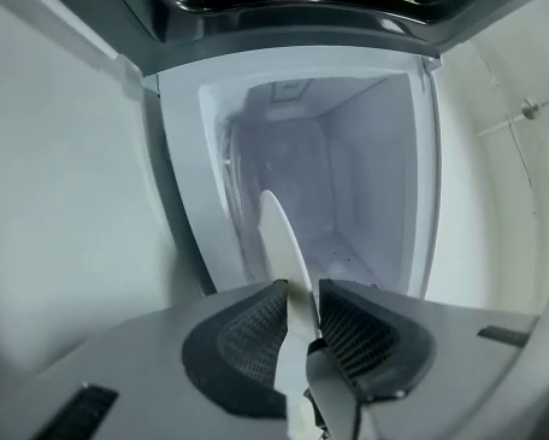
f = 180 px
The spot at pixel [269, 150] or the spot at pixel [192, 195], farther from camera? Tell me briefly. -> The farther one is the spot at pixel [269, 150].
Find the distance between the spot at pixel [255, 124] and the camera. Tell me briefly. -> Maybe 13.5 inches.
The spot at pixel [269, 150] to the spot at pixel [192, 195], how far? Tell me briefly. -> Around 10.7 inches.
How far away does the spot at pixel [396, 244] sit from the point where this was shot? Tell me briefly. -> The depth is 7.3 inches.
